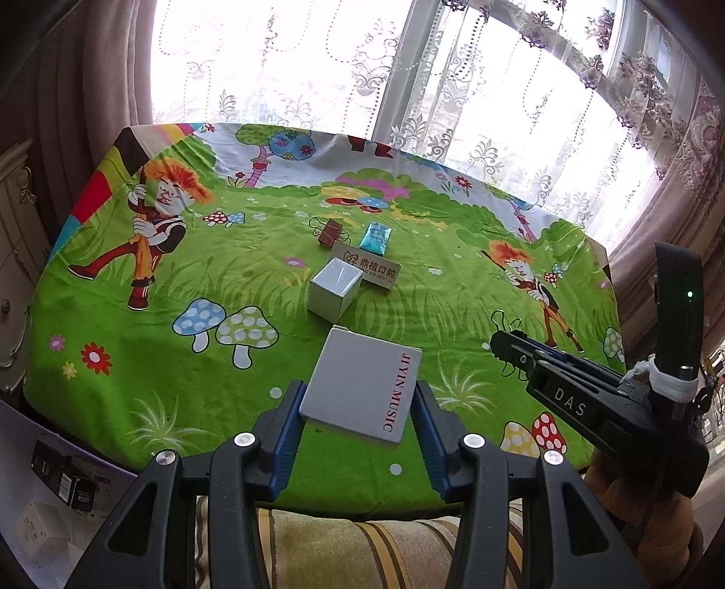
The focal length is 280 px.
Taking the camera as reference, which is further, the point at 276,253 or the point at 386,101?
the point at 386,101

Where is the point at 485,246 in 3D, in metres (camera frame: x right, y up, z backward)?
(0.237, 0.122, -0.465)

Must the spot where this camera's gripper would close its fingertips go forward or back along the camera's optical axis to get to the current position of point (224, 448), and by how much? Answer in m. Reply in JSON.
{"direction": "back", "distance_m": 0.059}

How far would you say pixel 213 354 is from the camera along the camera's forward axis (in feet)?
0.707

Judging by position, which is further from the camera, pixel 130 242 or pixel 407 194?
pixel 407 194

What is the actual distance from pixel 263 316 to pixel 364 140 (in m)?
0.483

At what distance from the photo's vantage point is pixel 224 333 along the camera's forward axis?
0.763 feet

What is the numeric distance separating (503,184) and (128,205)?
2.613 feet

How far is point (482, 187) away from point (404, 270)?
42.0 cm

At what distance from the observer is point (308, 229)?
366 mm

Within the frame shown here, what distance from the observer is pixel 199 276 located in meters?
0.269

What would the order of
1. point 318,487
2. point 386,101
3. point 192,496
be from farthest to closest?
point 386,101, point 318,487, point 192,496

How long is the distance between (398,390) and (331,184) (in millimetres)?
474

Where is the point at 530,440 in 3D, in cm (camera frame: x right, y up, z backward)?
(17.9, -13.2, -22.7)

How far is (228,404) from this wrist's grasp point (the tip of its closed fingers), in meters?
0.124

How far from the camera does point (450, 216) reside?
1.636 feet

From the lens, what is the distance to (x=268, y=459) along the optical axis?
72mm

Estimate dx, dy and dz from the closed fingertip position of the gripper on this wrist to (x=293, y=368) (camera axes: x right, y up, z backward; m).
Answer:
(-0.054, -0.012, -0.098)

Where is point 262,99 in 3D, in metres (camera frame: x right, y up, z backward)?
(-0.216, 0.487, -0.473)

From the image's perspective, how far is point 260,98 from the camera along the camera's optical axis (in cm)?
47.0

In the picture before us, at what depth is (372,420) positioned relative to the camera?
96mm

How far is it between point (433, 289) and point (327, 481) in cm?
25.4

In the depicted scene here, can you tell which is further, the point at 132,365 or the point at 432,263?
the point at 432,263

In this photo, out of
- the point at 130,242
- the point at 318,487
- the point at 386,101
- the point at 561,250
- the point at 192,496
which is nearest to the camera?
the point at 192,496

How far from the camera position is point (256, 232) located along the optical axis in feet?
1.114

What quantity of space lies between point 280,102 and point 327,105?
11.2 cm

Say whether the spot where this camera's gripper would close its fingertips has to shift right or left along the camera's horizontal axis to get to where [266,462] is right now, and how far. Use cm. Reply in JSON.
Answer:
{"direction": "left", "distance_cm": 2.7}
